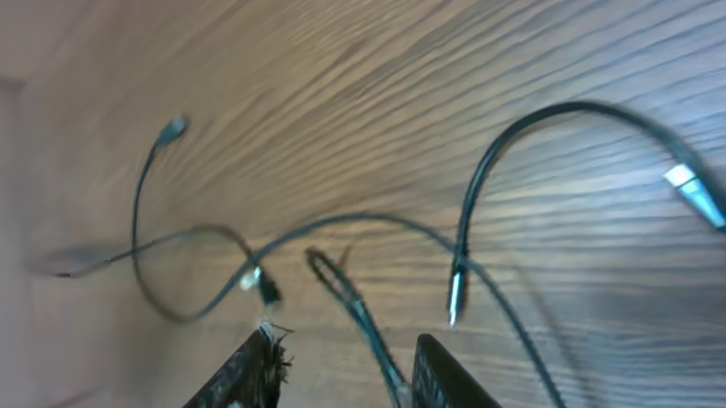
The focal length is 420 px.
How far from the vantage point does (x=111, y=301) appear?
53.9cm

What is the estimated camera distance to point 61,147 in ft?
2.15

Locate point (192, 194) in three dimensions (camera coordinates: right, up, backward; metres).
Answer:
(-0.172, 0.010, -0.411)

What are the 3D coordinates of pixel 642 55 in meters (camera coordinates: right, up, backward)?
(0.123, 0.065, -0.183)

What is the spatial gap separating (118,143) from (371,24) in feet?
1.33

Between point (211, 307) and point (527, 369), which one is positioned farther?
point (211, 307)

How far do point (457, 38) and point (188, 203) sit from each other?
1.011ft

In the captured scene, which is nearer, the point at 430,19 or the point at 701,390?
the point at 701,390

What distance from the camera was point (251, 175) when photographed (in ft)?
1.16

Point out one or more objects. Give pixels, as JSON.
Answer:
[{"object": "cables", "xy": [560, 107]}]

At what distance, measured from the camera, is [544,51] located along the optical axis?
0.682 ft

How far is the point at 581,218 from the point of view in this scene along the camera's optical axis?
0.654 feet

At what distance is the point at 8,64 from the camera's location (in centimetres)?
70.9

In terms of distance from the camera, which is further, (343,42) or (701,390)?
(343,42)

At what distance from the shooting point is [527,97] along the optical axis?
0.21 metres

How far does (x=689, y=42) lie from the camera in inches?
6.82

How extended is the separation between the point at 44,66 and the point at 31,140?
151 millimetres

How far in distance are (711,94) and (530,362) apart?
0.14 m
